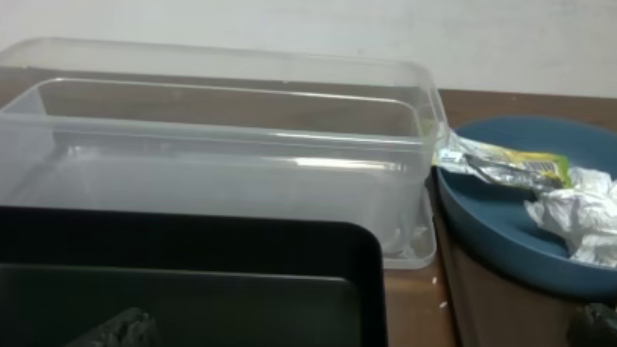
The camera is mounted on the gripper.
1. Is the part of the dark blue plate seen at (514, 246) lost if only the left half of the frame is kept?
yes
2. Where would you grab the dark blue plate seen at (514, 246), its right or left side, to pull it out toward the nearest side edge of the image?
right
